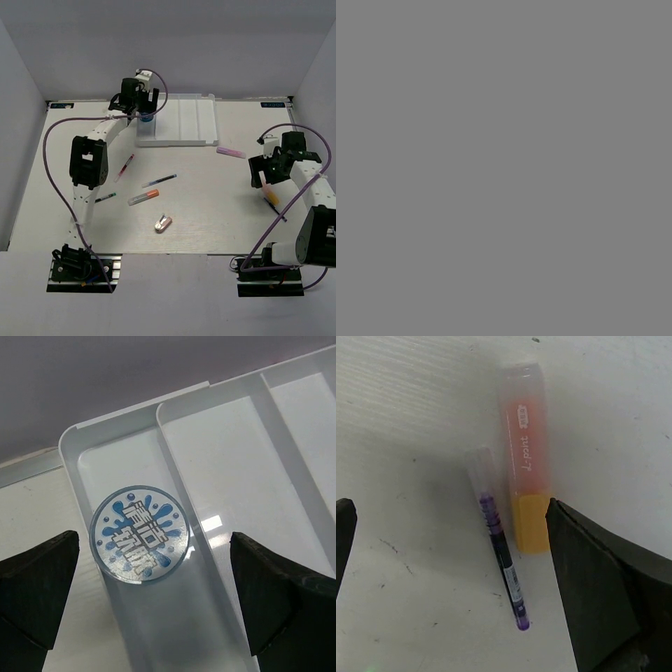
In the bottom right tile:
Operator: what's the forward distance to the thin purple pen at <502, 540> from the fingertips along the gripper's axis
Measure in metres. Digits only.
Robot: 0.030
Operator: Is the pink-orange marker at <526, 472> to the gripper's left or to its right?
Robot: right
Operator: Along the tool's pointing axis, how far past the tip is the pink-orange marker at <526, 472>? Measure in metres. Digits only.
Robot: 0.048
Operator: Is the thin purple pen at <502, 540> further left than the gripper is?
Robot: No
